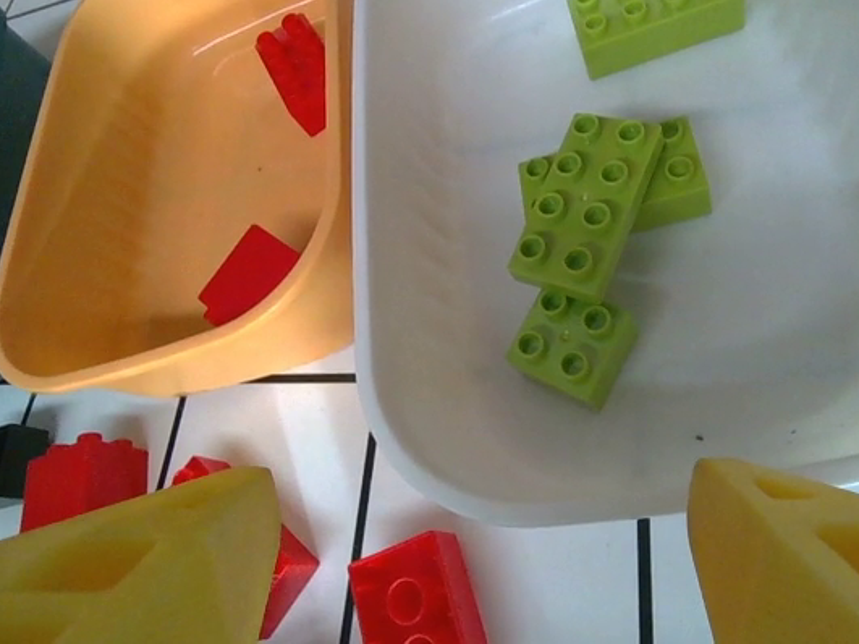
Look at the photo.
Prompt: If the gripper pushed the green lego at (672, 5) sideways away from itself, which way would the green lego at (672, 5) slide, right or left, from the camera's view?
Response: right

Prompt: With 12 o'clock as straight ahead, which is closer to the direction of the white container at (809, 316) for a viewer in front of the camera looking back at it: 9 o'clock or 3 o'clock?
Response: 9 o'clock

